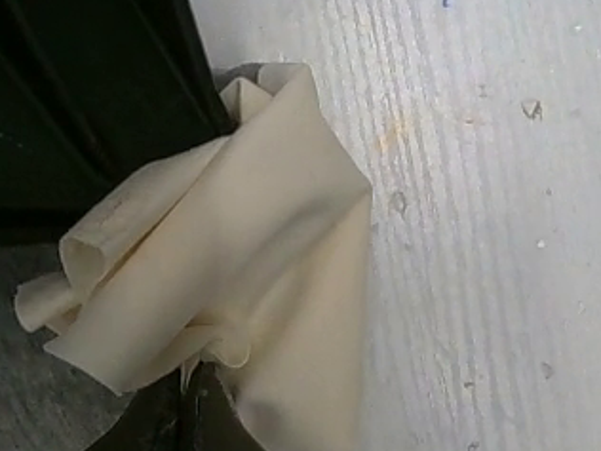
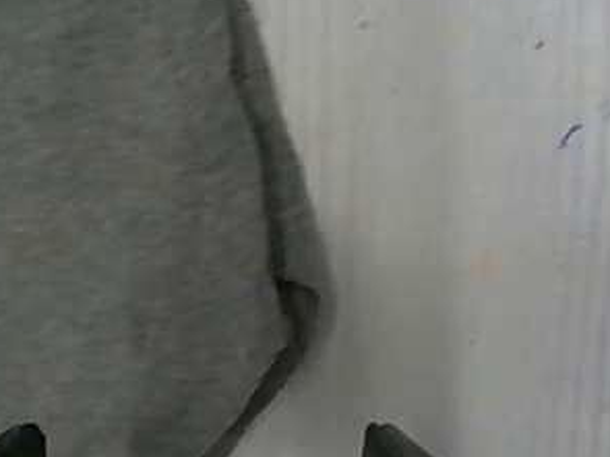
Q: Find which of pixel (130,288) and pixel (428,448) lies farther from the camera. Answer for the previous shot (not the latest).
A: Pixel (428,448).
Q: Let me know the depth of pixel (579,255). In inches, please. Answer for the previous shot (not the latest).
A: 6.7 inches.
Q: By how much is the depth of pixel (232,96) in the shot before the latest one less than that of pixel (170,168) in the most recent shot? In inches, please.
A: 2.0 inches.
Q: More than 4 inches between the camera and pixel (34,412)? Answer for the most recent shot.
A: Yep.
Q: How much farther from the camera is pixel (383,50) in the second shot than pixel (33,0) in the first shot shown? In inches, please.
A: 3.1 inches.
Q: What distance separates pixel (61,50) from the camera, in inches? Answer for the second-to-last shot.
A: 4.2 inches.
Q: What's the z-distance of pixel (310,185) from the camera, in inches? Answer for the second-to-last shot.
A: 5.3 inches.
